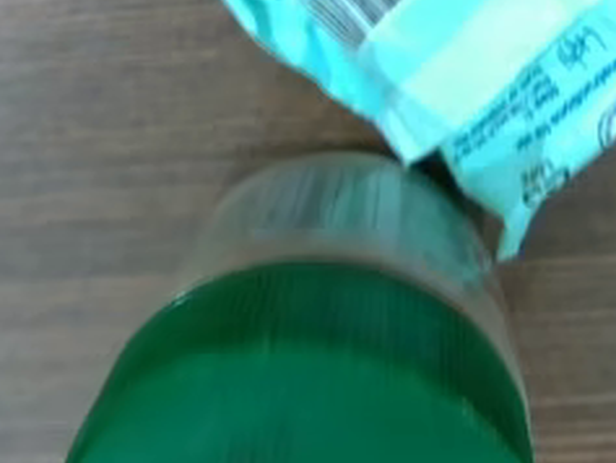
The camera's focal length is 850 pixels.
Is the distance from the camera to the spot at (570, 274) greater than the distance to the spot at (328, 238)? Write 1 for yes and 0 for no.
1
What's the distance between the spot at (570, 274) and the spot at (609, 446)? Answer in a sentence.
The straight-line distance between the spot at (570, 274) and the spot at (609, 446) is 47 millimeters.
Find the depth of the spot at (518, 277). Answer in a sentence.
The spot at (518, 277) lies at roughly 181 millimeters from the camera.
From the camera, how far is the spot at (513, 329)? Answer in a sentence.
The camera sees the spot at (513, 329) at a depth of 185 millimeters.
